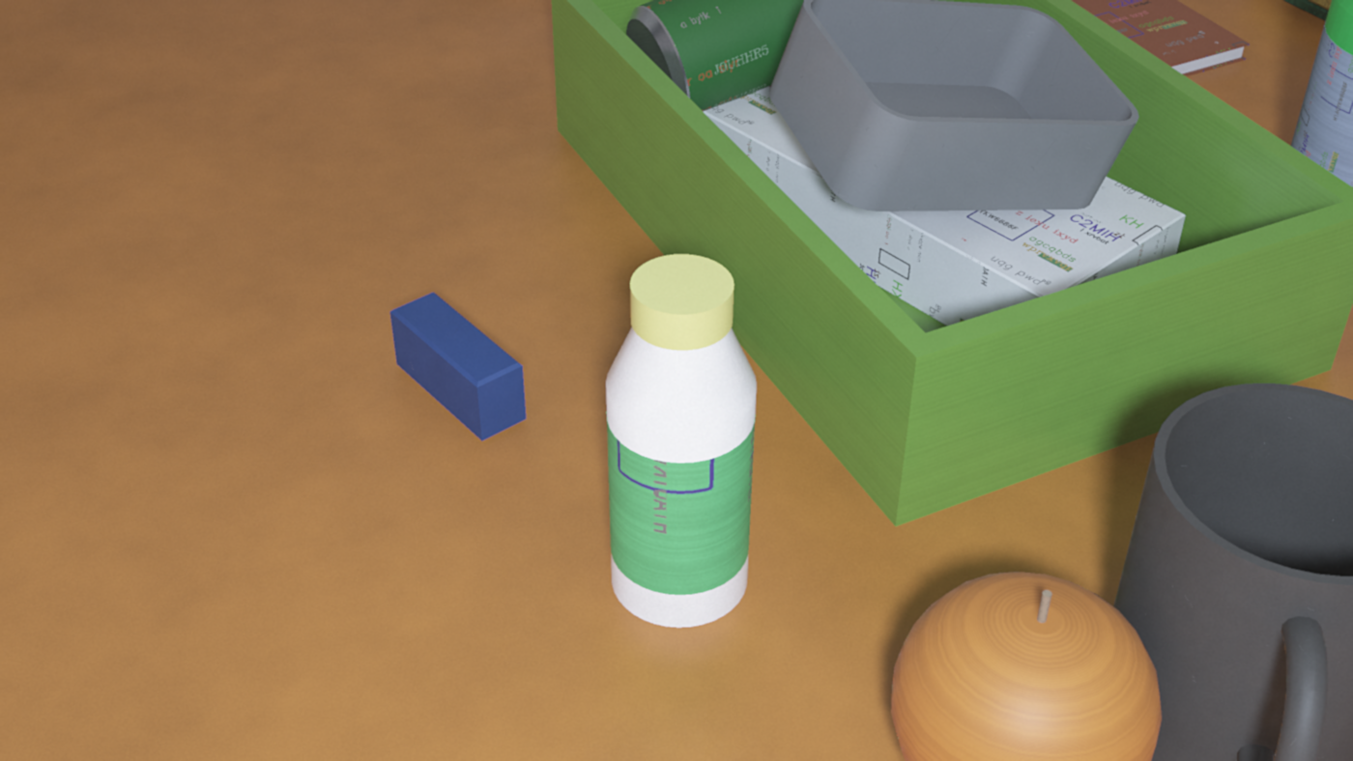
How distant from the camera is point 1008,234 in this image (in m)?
0.637

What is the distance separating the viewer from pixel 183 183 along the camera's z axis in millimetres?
738

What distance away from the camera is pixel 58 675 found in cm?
51.3

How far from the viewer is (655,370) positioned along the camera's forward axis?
47.4 cm

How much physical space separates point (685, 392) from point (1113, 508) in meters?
0.187

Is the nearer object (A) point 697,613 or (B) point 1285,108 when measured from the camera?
(A) point 697,613

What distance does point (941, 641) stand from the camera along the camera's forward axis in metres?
0.446

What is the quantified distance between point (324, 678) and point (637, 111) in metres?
0.280

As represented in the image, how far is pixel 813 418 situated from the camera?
604 mm

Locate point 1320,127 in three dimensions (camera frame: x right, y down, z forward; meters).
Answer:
(0.267, -0.105, 0.676)

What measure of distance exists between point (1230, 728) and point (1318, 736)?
0.051 m

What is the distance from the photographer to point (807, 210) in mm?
686

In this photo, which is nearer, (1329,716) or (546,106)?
(1329,716)

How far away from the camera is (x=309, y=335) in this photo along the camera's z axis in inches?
25.59

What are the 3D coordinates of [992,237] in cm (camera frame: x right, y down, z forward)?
(12.3, -5.6, 63.5)

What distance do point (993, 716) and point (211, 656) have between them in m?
0.249

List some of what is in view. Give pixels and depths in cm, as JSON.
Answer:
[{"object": "bottle", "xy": [680, 446], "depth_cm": 48.1}]

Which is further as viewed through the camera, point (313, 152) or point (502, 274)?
point (313, 152)
